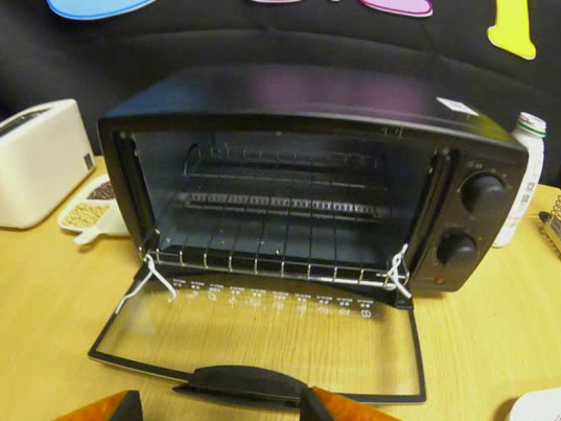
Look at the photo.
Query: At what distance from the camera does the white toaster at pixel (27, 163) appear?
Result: 366 mm
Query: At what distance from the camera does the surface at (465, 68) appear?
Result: 608 mm
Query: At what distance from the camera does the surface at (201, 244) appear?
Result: 327 mm
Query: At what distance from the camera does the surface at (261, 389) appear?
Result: 213 mm
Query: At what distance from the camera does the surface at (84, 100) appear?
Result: 622 mm
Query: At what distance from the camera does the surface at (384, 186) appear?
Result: 404 mm
